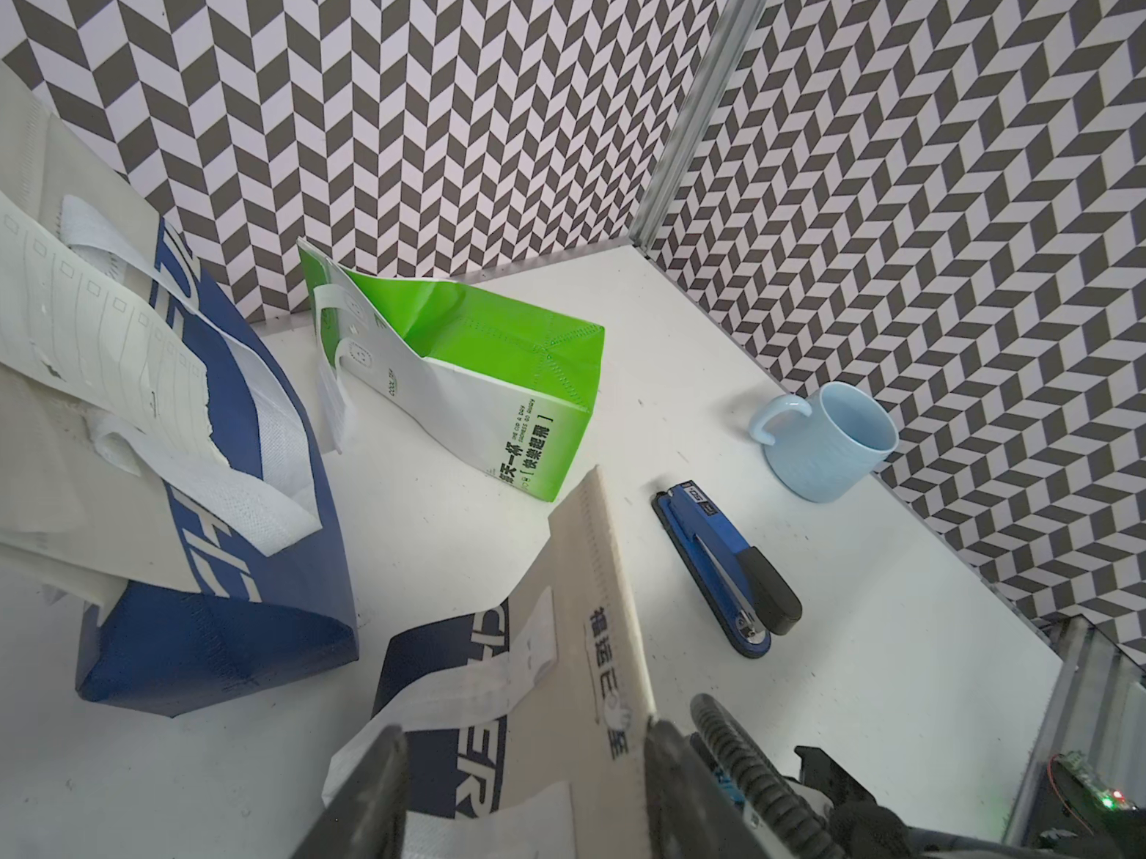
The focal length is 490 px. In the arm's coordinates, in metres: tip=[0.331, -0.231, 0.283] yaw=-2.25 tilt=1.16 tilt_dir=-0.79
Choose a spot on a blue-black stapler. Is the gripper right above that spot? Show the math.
Blue-black stapler: pixel (756, 607)
Spot straight below the gripper: (398, 835)
Offset right in the picture ≈ 0.269 m
Offset up in the picture ≈ 0.144 m
Picture right, in the arm's axes = (cos(yaw), sin(yaw)) = (cos(-2.25), sin(-2.25)) = (-0.628, -0.778)
Picture up, in the arm's axes = (-sin(yaw), cos(yaw)) = (0.778, -0.628)
Move = offset right × picture right + offset up × picture up = 0.269 × (-0.628, -0.778) + 0.144 × (0.778, -0.628) = (-0.057, -0.300) m
Goal = tip + move = (0.331, -0.231) + (-0.057, -0.300) = (0.274, -0.531) m
Distance to move = √((-0.057)² + (-0.300)²) = 0.305 m
Lined up (within 0.02 m)? 0.305 ≥ 0.02, so no
